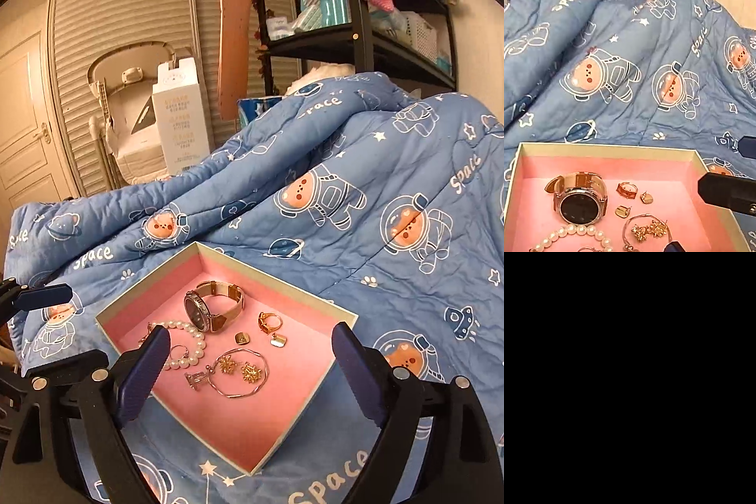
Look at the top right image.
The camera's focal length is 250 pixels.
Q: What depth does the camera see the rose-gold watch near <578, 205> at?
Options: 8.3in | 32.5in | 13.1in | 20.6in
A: 8.3in
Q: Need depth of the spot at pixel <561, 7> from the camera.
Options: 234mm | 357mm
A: 357mm
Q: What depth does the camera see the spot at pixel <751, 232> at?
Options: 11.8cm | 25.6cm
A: 25.6cm
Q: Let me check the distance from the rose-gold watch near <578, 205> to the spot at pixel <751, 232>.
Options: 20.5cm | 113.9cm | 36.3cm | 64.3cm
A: 20.5cm
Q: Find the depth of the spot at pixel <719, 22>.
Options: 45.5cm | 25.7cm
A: 45.5cm
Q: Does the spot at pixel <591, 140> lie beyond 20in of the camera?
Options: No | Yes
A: No
